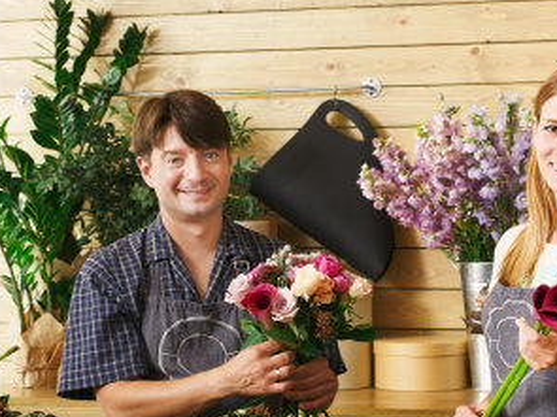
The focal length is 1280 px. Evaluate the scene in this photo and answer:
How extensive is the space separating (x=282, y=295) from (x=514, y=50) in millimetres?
2268

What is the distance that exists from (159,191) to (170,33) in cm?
177

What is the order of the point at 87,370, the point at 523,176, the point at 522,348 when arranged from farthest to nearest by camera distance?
the point at 523,176 > the point at 87,370 > the point at 522,348

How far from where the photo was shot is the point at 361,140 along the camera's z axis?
4.22 m

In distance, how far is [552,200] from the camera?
2.45m

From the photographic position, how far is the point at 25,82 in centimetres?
455

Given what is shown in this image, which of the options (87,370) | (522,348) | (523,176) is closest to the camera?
(522,348)

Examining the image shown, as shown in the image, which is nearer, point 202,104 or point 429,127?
point 202,104

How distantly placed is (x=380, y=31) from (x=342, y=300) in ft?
7.34

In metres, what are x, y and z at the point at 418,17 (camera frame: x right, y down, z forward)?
(0.46, -0.62, 4.18)

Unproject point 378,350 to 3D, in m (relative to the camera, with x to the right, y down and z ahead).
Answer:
(0.31, 0.44, 3.95)

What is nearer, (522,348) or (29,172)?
(522,348)

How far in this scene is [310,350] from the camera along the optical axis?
7.00 ft

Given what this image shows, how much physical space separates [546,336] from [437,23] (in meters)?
2.43

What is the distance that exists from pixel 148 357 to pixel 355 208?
159cm

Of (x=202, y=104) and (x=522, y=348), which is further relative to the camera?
(x=202, y=104)

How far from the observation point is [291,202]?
4208 millimetres

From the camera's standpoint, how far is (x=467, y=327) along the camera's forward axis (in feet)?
12.7

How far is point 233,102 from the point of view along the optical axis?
4.36m

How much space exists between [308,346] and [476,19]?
224 centimetres

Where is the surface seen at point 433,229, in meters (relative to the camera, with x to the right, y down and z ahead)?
(0.47, 0.06, 3.87)

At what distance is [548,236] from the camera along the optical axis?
2.46 m

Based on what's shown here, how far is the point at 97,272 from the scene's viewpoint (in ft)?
8.81
